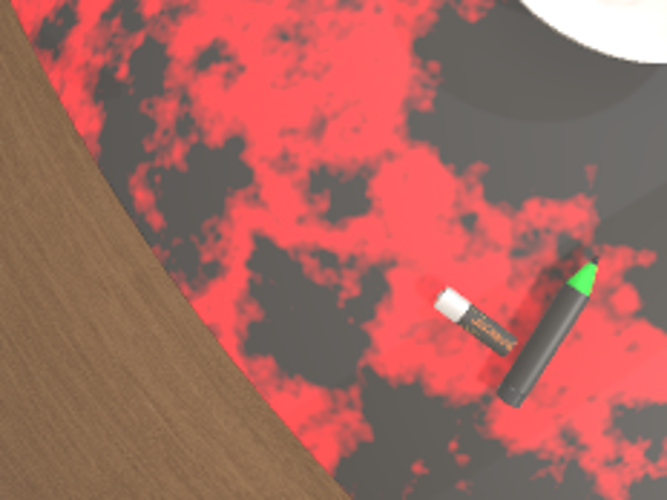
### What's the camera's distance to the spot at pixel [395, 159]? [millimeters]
~292 mm

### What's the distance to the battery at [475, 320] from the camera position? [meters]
~0.274 m

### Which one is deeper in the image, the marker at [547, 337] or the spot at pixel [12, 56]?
the spot at pixel [12, 56]

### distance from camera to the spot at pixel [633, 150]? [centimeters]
~25.9 cm

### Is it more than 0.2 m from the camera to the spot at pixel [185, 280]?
yes

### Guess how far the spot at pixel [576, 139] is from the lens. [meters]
~0.267 m

